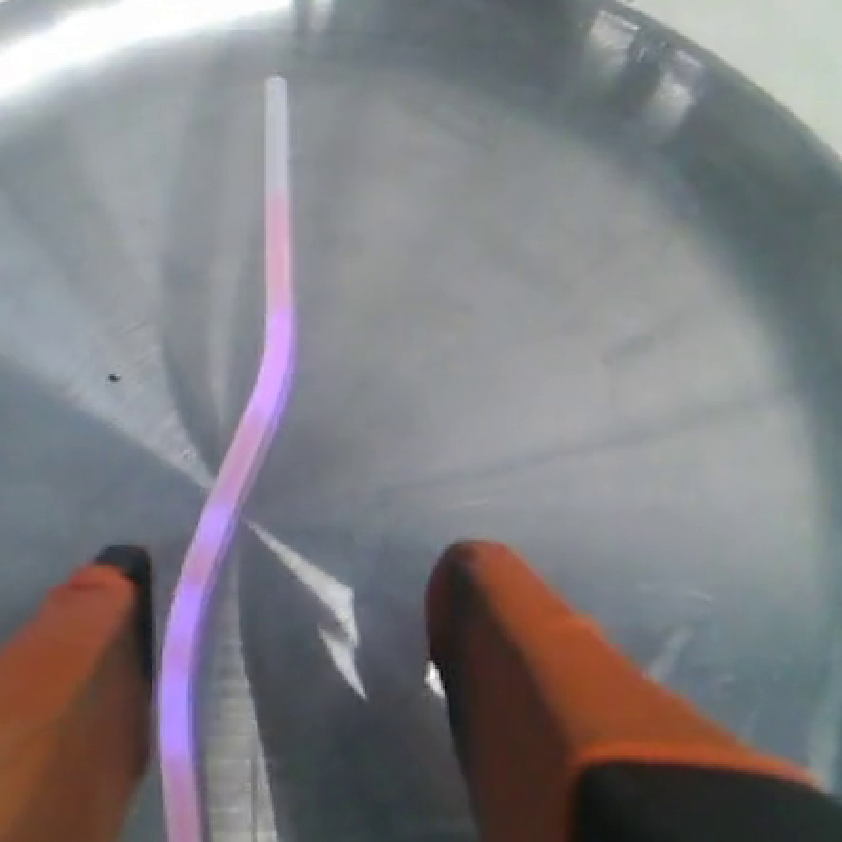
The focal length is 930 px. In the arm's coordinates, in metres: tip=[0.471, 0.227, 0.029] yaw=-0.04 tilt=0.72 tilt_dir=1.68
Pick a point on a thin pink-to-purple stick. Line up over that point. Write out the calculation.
Thin pink-to-purple stick: at (255, 417)
Spot straight below the gripper: (333, 637)
Gap right in the image ~ -0.015 m
Gap up in the image ~ 0.039 m
Image right, in the arm's axes = (cos(yaw), sin(yaw)) = (cos(-0.04), sin(-0.04)) = (0.999, -0.040)
Image up, in the arm's axes = (-sin(yaw), cos(yaw)) = (0.040, 0.999)
Move = gap right * image right + gap up * image up = -0.015 * (0.999, -0.040) + 0.039 * (0.040, 0.999) = (-0.013, 0.040) m
New position = tip + move = (0.471, 0.227) + (-0.013, 0.040) = (0.458, 0.267) m
Length of the move = sqrt((-0.013)**2 + 0.040**2) = 0.042 m
Lined up before the move (within 0.02 m)? 0.042 >= 0.02, so no
